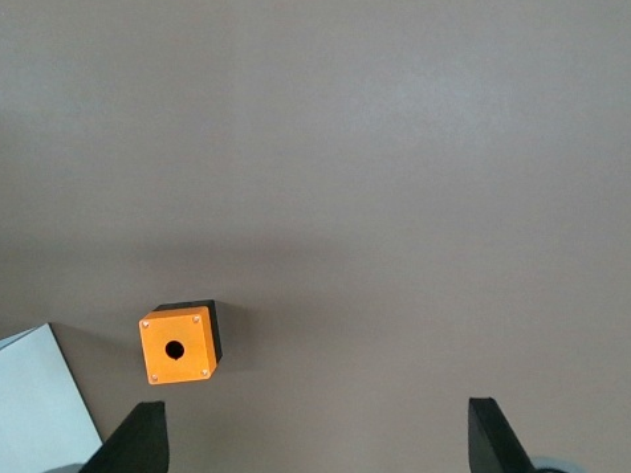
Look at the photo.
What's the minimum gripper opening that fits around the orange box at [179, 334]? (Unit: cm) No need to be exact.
roughly 8 cm
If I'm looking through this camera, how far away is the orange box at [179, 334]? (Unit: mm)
roughly 576 mm
